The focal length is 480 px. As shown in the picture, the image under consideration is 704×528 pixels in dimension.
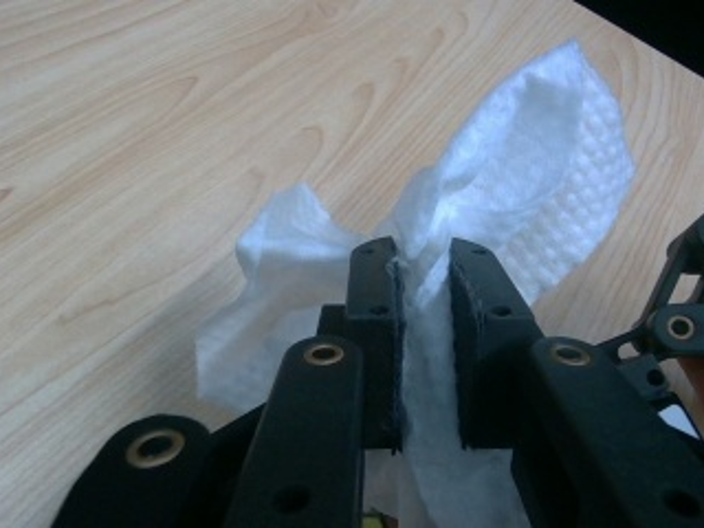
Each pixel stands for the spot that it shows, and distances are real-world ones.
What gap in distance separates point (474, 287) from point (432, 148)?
0.178 m

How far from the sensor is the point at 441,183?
0.338 feet

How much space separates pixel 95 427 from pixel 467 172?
13.5cm

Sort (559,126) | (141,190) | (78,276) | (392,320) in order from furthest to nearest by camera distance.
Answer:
(141,190) → (78,276) → (559,126) → (392,320)

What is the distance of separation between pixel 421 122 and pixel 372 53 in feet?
0.190

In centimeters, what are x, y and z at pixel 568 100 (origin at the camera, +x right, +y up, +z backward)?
(4.7, 3.5, -10.0)

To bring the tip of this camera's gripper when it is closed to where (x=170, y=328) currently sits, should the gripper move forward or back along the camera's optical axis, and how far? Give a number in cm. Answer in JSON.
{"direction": "forward", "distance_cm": 5.9}

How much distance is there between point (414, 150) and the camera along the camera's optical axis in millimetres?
244

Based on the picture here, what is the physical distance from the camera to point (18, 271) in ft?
0.564

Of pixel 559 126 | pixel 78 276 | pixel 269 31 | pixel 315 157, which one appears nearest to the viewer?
pixel 559 126

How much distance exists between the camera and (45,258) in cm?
17.6

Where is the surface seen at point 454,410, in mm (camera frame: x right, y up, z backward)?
(18, -26, -83)

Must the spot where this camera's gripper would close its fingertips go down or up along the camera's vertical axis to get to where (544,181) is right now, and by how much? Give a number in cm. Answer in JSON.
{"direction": "up", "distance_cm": 2.6}

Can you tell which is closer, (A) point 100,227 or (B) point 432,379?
(B) point 432,379

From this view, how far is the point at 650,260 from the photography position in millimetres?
236

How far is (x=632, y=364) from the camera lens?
0.093 m

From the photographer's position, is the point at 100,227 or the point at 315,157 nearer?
the point at 100,227

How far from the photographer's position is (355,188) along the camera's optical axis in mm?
223

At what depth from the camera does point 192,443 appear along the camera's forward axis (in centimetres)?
5.9

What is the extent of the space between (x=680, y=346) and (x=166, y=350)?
0.493 feet

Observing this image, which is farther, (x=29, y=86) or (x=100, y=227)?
(x=29, y=86)

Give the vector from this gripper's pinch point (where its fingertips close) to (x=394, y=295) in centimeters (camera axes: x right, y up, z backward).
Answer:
(-0.7, 0.2, 2.7)

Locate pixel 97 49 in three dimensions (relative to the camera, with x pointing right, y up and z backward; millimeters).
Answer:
(-123, 104, -237)

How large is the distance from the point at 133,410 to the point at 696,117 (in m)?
0.380

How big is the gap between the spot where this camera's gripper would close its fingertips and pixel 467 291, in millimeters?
30

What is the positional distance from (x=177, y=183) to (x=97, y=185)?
0.030 metres

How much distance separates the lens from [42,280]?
17.2 cm
